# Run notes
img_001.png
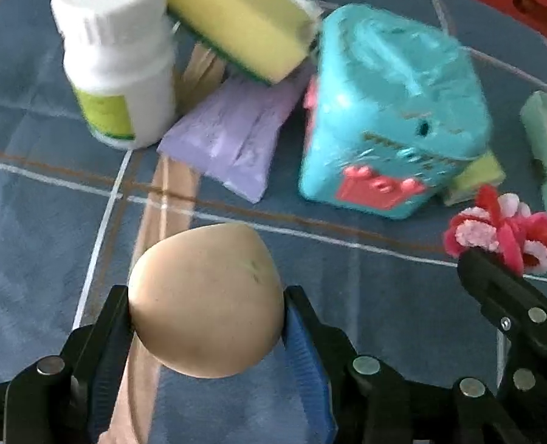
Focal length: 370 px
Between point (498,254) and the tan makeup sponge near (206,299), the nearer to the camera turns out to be the tan makeup sponge near (206,299).
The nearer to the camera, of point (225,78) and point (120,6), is point (120,6).
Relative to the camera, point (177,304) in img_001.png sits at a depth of 0.101 m.
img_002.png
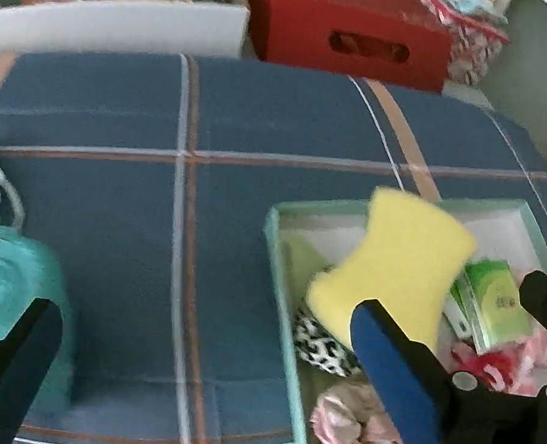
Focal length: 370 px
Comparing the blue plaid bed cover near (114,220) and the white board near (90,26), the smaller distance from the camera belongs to the blue plaid bed cover.
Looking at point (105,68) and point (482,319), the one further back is point (105,68).
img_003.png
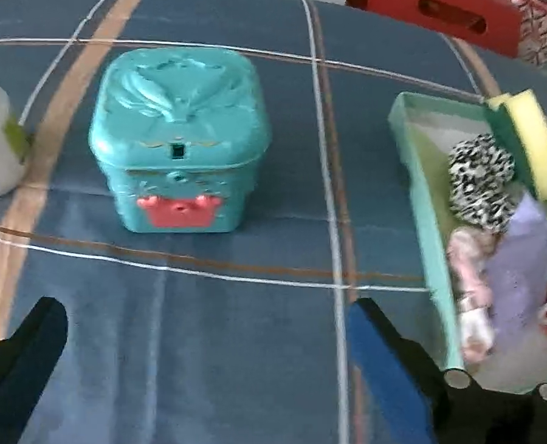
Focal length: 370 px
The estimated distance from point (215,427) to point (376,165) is 0.211 m.
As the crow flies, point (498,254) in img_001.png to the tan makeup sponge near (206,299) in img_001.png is 0.111 m.
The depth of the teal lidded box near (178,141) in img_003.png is 0.156 m.
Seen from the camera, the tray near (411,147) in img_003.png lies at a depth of 0.279 m.
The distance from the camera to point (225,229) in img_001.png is 0.112 m.
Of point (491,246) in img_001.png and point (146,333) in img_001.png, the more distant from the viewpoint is point (491,246) in img_001.png.
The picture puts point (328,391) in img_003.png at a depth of 0.191 m.
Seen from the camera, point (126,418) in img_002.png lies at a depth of 0.180 m.
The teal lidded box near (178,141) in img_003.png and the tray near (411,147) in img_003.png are 0.197 m apart.
